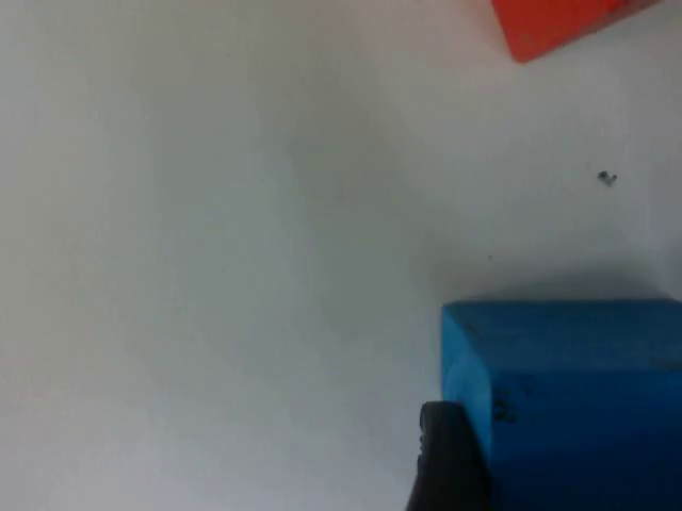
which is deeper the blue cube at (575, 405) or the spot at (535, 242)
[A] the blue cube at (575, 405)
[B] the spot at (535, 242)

B

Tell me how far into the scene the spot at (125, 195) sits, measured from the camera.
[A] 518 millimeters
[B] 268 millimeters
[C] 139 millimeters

C

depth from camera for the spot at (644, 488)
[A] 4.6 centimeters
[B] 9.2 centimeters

B

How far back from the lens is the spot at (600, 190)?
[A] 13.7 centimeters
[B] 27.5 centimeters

A

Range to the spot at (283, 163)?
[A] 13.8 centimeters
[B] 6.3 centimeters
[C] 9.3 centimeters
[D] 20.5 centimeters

A

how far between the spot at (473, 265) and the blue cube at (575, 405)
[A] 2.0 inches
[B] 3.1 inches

A

